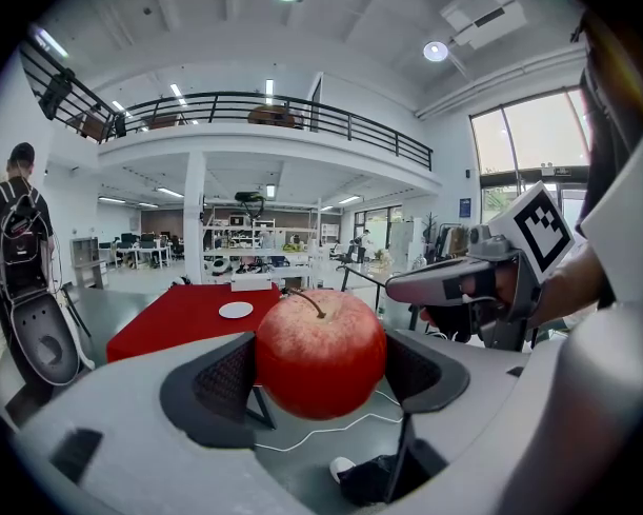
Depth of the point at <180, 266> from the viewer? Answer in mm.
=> 4490 millimetres
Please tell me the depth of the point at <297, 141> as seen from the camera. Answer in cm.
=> 227.1 centimetres
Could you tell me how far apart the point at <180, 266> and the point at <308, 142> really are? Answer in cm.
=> 569.4 centimetres
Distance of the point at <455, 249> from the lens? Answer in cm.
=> 295.6 centimetres
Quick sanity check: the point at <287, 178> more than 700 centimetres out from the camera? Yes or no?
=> no
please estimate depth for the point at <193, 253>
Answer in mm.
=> 2083 millimetres
